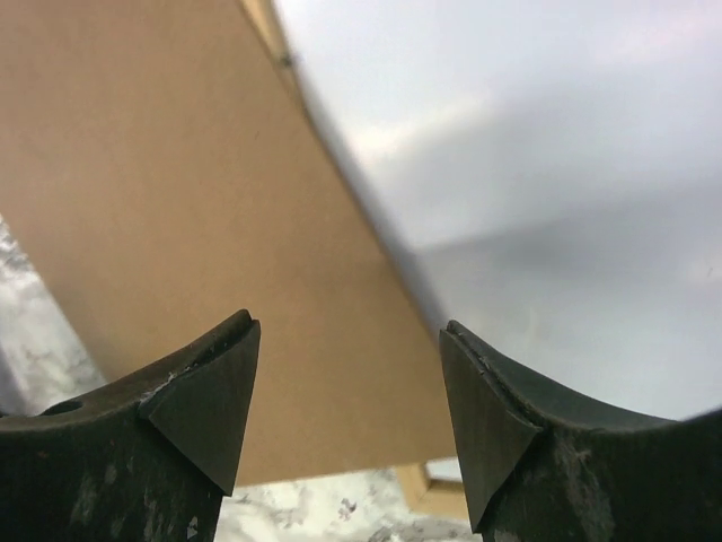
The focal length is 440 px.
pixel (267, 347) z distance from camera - 25.7 centimetres
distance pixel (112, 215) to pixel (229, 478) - 22.5 centimetres
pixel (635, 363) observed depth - 16.7 centimetres
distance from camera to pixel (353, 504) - 27.2 centimetres
